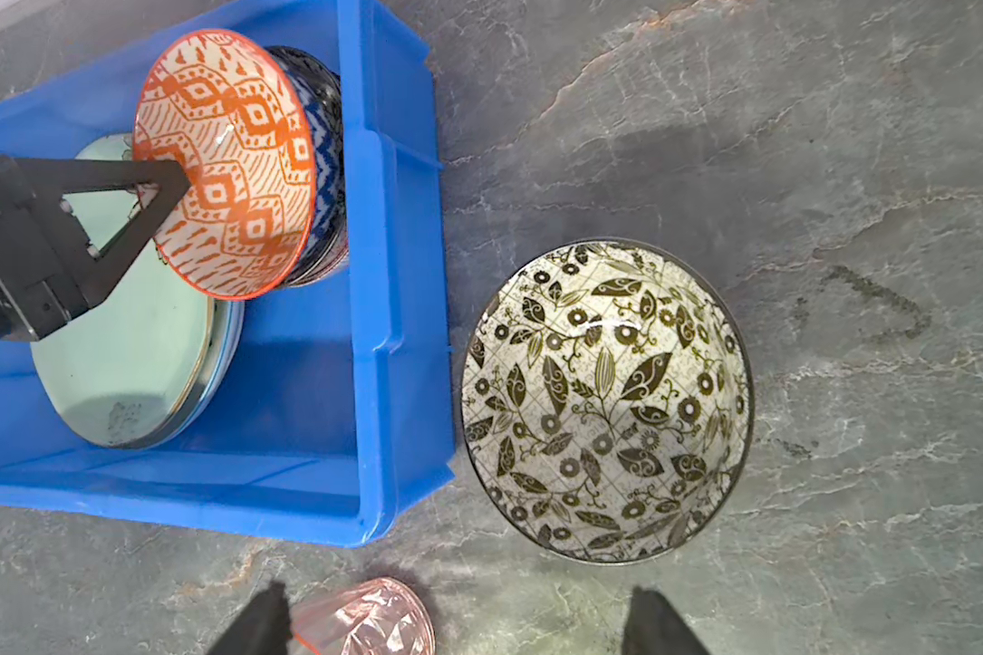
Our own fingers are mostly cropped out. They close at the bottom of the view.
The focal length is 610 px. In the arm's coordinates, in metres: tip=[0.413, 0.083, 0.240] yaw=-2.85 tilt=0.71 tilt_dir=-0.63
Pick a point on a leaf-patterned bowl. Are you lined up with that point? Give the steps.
Leaf-patterned bowl: at (605, 390)
Spot straight below the gripper: (654, 432)
Error right in the image ≈ -0.023 m
Error up in the image ≈ 0.015 m
Image right, in the arm's axes = (cos(yaw), sin(yaw)) = (cos(-2.85), sin(-2.85)) = (-0.958, -0.287)
Image up, in the arm's axes = (-sin(yaw), cos(yaw)) = (0.287, -0.958)
Move = error right × image right + error up × image up = -0.023 × (-0.958, -0.287) + 0.015 × (0.287, -0.958) = (0.026, -0.008) m
Goal = tip + move = (0.413, 0.083) + (0.026, -0.008) = (0.439, 0.075) m
Length of the move = √(0.026² + (-0.008)²) = 0.027 m
Lined up (within 0.02 m)? 0.027 ≥ 0.02, so no
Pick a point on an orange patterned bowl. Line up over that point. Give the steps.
Orange patterned bowl: at (219, 110)
Spot straight below the gripper: (654, 432)
Error right in the image ≈ -0.192 m
Error up in the image ≈ 0.143 m
Image right, in the arm's axes = (cos(yaw), sin(yaw)) = (cos(-2.85), sin(-2.85)) = (-0.958, -0.287)
Image up, in the arm's axes = (-sin(yaw), cos(yaw)) = (0.287, -0.958)
Move = error right × image right + error up × image up = -0.192 × (-0.958, -0.287) + 0.143 × (0.287, -0.958) = (0.225, -0.082) m
Goal = tip + move = (0.413, 0.083) + (0.225, -0.082) = (0.638, 0.001) m
Length of the move = √(0.225² + (-0.082)²) = 0.239 m
Already lined up (within 0.02 m)? 0.239 ≥ 0.02, so no
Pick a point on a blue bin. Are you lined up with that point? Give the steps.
Blue bin: at (315, 447)
Spot straight below the gripper: (654, 432)
Error right in the image ≈ -0.211 m
Error up in the image ≈ -0.028 m
Image right, in the arm's axes = (cos(yaw), sin(yaw)) = (cos(-2.85), sin(-2.85)) = (-0.958, -0.287)
Image up, in the arm's axes = (-sin(yaw), cos(yaw)) = (0.287, -0.958)
Move = error right × image right + error up × image up = -0.211 × (-0.958, -0.287) + (-0.028) × (0.287, -0.958) = (0.194, 0.087) m
Goal = tip + move = (0.413, 0.083) + (0.194, 0.087) = (0.607, 0.170) m
Length of the move = √(0.194² + 0.087²) = 0.213 m
Lined up (within 0.02 m)? 0.213 ≥ 0.02, so no
